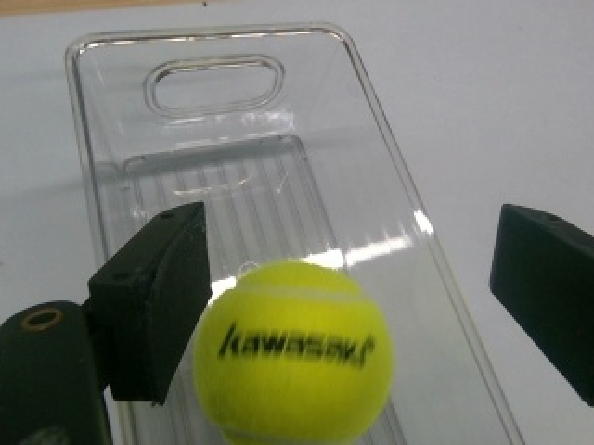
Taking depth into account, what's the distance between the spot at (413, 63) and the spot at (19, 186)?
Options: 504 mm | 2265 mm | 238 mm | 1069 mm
238 mm
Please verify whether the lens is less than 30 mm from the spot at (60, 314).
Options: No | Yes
No
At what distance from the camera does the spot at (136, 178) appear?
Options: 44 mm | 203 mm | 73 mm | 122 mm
203 mm
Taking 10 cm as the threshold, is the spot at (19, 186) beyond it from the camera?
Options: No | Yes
Yes
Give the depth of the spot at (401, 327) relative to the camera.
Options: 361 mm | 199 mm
199 mm
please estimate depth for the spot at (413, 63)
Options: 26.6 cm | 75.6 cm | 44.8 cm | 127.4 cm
26.6 cm
